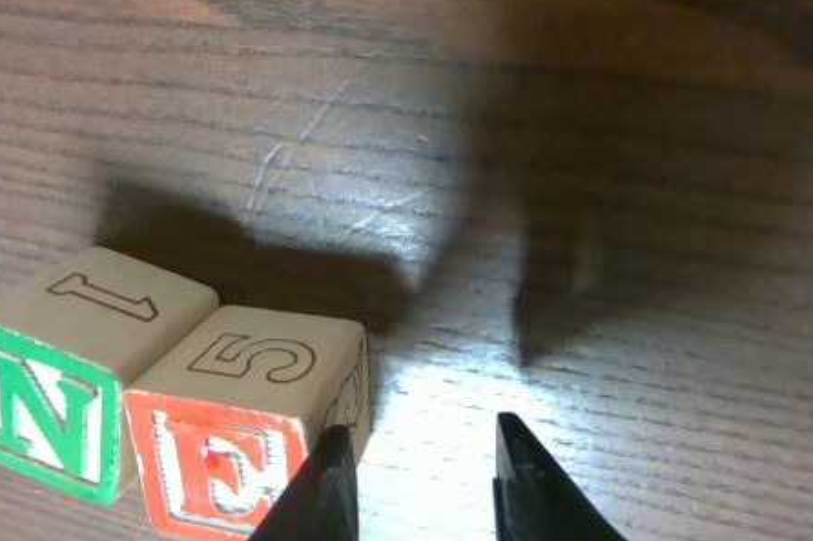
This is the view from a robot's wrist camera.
Prompt: gripper-frame offset to the cube at (x=59, y=341)? No need to be exact. Say it as you would aloud.
Response: left five centimetres, up two centimetres, forward one centimetre

